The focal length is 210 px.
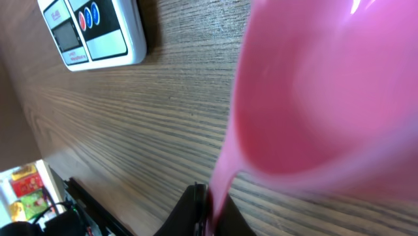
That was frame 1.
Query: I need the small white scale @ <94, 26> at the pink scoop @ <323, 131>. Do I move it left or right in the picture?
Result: Right
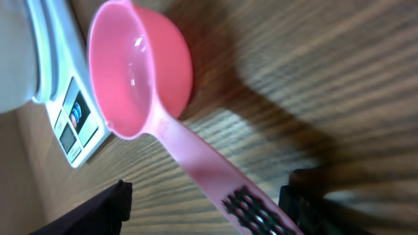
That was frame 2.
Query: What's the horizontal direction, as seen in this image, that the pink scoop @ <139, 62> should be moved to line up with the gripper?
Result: Right
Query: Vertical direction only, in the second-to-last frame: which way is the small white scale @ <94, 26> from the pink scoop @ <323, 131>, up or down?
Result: Up
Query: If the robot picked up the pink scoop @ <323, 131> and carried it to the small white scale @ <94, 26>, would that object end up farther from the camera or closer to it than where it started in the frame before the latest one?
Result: Farther
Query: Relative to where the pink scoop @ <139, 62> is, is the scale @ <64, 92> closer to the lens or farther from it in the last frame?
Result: Farther
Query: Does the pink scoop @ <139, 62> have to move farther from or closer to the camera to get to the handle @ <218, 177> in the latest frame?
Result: Closer
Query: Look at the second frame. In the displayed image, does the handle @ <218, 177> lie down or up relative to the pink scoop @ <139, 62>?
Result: Down
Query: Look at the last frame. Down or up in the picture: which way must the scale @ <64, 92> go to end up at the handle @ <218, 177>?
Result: Down
